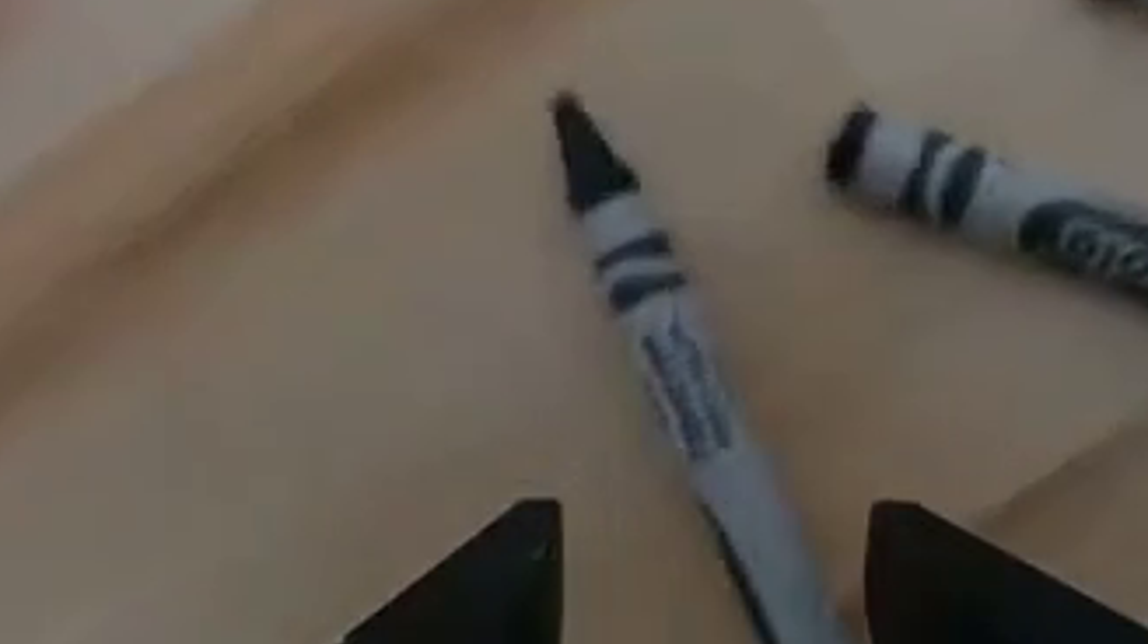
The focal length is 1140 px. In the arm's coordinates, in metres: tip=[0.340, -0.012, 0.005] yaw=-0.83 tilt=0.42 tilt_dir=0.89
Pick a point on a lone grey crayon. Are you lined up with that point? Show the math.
Lone grey crayon: at (715, 435)
Going straight down, the gripper lands at: (723, 550)
Error right in the picture ≈ -0.001 m
Error up in the picture ≈ 0.012 m
Picture right, in the arm's axes = (cos(yaw), sin(yaw)) = (cos(-0.83), sin(-0.83)) = (0.675, -0.738)
Picture up, in the arm's axes = (-sin(yaw), cos(yaw)) = (0.738, 0.675)
Move = error right × picture right + error up × picture up = -0.001 × (0.675, -0.738) + 0.012 × (0.738, 0.675) = (0.008, 0.009) m
New position = tip + move = (0.340, -0.012) + (0.008, 0.009) = (0.348, -0.003) m
Distance to move = √(0.008² + 0.009²) = 0.012 m
Lined up (within 0.02 m)? 0.012 < 0.02, so yes
